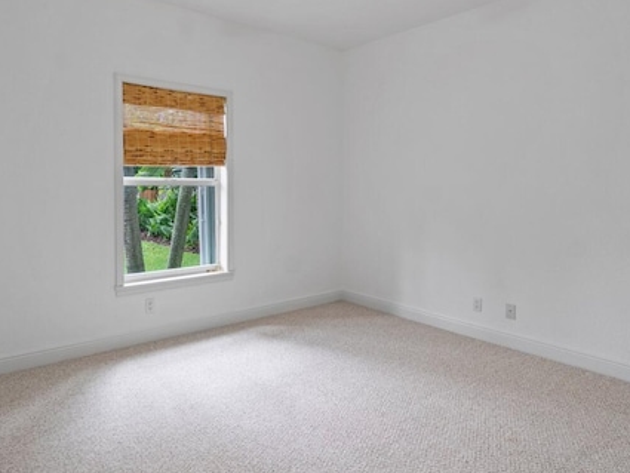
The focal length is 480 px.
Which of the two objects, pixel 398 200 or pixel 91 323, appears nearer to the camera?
pixel 91 323

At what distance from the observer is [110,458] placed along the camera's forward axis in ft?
7.15

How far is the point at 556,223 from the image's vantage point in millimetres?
3444

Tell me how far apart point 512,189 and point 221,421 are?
8.58 feet

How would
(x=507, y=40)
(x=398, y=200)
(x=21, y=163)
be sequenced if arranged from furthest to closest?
(x=398, y=200), (x=507, y=40), (x=21, y=163)

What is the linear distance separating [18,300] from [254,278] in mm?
1881

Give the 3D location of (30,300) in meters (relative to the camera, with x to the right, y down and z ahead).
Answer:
(-1.87, 0.41, 3.13)

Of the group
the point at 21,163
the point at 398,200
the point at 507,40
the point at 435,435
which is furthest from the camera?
the point at 398,200

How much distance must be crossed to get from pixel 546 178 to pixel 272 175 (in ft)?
7.37

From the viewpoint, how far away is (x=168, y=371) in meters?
3.16

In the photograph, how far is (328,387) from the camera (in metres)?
2.98

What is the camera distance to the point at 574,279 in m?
3.39

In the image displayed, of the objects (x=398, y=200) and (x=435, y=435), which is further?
(x=398, y=200)

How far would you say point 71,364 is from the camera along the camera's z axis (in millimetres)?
3249

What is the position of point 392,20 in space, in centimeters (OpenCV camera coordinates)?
(64, -182, 398)

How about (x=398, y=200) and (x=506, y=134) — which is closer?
(x=506, y=134)

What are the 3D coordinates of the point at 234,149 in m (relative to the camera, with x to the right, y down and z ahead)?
(-0.70, -0.76, 4.12)

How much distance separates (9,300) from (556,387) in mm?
3446

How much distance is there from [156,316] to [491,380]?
244cm

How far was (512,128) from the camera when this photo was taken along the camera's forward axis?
3.63 m

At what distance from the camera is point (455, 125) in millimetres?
3985

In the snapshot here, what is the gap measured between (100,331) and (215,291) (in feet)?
3.20

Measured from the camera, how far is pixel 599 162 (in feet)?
10.5
